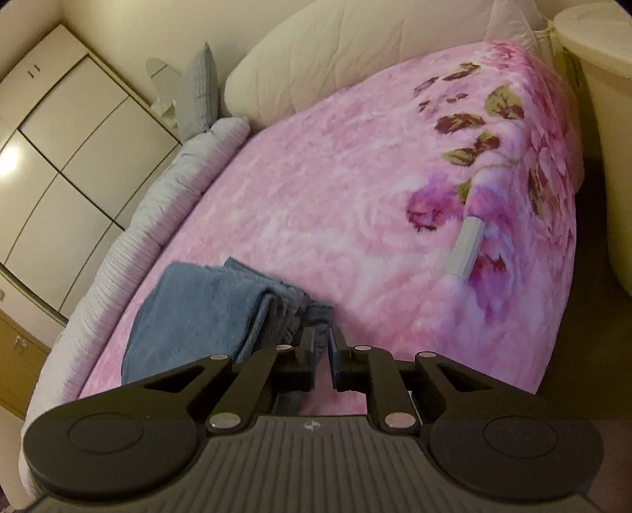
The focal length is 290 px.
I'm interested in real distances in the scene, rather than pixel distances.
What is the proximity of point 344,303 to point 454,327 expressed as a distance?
87 mm

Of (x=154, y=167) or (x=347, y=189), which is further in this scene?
(x=154, y=167)

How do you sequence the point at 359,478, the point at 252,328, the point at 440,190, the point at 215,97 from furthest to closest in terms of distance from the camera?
the point at 215,97 > the point at 440,190 > the point at 252,328 > the point at 359,478

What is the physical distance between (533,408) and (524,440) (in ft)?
0.04

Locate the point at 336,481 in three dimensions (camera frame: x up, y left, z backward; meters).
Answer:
(-0.036, -0.004, -0.040)

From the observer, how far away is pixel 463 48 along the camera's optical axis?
35.2 centimetres

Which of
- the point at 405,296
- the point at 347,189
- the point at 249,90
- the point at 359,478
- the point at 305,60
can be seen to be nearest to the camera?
the point at 359,478

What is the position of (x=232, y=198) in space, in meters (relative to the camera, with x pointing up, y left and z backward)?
(0.170, 0.196, -0.678)

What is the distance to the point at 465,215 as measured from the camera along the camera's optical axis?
0.19 metres

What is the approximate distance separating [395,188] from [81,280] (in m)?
2.21

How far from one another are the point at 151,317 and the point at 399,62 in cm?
62.3

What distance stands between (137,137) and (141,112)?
20.7cm

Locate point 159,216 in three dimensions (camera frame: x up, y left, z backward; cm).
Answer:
(17.2, 50.2, -86.1)

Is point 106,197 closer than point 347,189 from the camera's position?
No

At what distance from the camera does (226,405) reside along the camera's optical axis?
61 mm

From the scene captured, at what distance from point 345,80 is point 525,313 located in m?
0.63

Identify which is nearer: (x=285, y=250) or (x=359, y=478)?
(x=359, y=478)

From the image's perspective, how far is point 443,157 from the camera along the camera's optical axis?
0.782 ft

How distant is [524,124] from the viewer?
20.8cm

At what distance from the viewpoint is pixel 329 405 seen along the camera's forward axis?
177 millimetres

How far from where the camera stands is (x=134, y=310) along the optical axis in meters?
0.73

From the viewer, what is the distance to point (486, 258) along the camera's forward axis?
18.4 cm

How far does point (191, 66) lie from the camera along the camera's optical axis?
0.91 m
